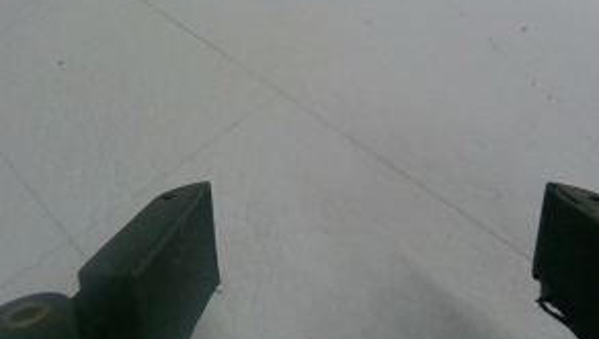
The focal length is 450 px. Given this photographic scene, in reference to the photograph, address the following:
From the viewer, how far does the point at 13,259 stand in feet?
0.486

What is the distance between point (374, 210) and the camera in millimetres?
149

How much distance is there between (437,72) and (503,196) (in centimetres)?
6.5

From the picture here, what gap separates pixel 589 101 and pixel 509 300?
0.099 meters

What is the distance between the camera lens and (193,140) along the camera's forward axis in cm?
17.3

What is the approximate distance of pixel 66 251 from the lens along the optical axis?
148 millimetres

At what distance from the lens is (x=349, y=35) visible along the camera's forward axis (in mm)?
207

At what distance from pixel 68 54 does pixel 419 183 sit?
0.545 ft

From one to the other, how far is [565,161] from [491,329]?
73mm

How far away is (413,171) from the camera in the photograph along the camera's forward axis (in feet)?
0.517

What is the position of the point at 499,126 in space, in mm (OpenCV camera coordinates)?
(78, -17, 168)

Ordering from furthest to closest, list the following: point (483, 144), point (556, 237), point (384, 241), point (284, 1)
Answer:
1. point (284, 1)
2. point (483, 144)
3. point (384, 241)
4. point (556, 237)

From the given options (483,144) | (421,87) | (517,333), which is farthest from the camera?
(421,87)

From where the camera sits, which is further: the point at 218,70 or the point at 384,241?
the point at 218,70

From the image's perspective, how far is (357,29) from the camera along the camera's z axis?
209 mm

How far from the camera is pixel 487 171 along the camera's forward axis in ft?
0.510

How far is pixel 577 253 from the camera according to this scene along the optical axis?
0.078 meters

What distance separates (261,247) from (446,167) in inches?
2.80

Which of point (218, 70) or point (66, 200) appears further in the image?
point (218, 70)

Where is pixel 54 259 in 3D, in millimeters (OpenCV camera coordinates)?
(-77, 29, 147)

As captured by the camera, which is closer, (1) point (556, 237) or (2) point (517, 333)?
(1) point (556, 237)

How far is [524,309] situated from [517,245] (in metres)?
0.021

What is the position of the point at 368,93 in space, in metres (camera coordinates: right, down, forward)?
(0.029, -0.031, 0.183)
